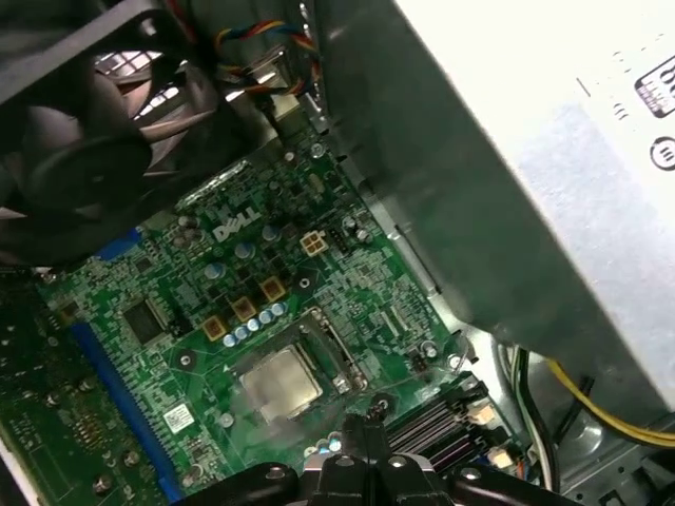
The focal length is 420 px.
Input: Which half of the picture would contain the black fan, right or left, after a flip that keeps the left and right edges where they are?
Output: left
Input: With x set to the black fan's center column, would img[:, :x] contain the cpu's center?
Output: no
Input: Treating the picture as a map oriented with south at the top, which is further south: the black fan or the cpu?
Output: the black fan
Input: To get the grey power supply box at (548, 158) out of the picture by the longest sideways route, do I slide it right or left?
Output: left
